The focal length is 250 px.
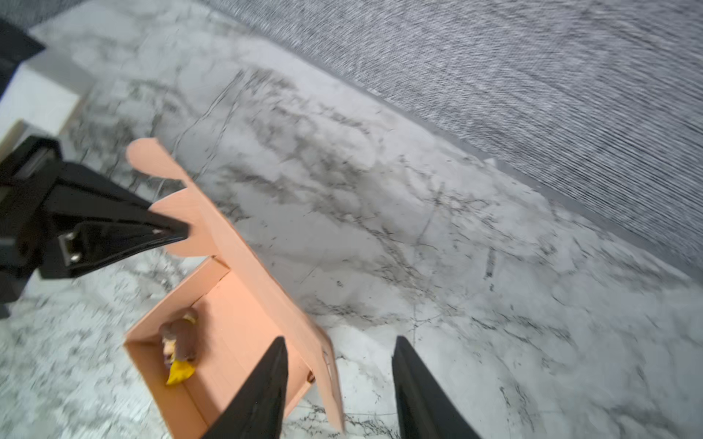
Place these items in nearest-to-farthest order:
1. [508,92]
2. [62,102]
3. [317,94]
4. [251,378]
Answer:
[251,378] → [62,102] → [508,92] → [317,94]

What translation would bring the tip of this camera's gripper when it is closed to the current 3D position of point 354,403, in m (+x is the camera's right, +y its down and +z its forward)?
(0.013, 0.139, 0.166)

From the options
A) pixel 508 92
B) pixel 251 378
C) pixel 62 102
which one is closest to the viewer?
pixel 251 378

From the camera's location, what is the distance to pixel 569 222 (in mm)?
374

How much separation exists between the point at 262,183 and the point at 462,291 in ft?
0.99

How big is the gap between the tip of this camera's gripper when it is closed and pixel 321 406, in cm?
21.3

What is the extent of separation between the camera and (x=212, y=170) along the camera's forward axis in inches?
13.79

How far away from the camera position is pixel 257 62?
17.39 inches

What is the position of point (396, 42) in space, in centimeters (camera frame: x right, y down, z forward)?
(8.3, -24.1, 37.4)

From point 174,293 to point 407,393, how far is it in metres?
0.26

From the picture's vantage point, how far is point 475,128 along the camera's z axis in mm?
385

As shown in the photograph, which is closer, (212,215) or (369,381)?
(212,215)

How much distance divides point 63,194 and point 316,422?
0.27 meters

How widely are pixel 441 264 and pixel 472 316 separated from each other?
0.07 metres

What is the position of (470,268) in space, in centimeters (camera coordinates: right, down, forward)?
(17.1, 7.0, 32.9)

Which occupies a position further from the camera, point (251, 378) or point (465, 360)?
point (465, 360)

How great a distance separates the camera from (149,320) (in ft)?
0.80

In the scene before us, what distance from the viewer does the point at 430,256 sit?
0.33 meters

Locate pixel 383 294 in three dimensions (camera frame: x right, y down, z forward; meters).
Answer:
(0.051, 0.095, 0.306)

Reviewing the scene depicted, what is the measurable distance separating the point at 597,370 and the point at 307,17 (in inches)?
25.00

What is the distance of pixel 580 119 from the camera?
11.99 inches

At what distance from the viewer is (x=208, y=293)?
0.29 metres

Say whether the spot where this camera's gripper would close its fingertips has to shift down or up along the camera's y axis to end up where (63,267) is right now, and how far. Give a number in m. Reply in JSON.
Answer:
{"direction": "up", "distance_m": 0.019}

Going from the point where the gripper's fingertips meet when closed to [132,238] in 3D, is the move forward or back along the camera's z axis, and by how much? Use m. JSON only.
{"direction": "forward", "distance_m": 0.083}

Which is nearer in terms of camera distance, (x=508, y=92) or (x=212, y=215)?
(x=212, y=215)

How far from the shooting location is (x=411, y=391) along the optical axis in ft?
0.23

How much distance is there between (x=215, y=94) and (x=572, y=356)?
1.999 feet
